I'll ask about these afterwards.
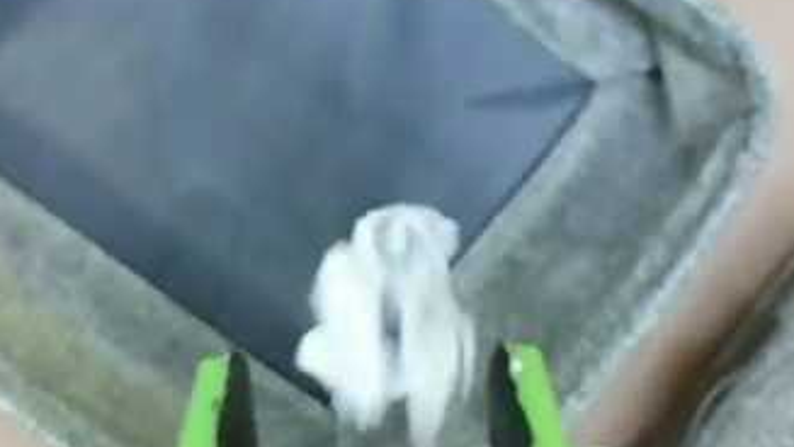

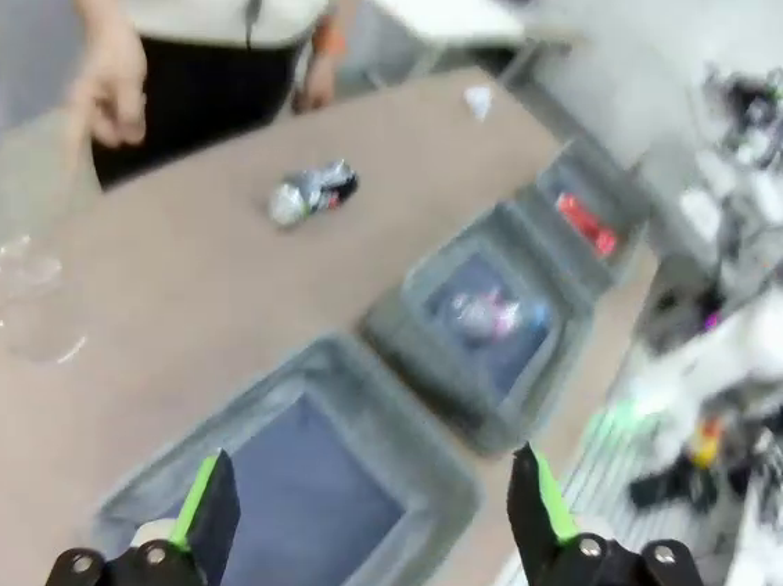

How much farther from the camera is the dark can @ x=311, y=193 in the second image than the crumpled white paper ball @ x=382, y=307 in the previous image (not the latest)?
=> 10.6 inches
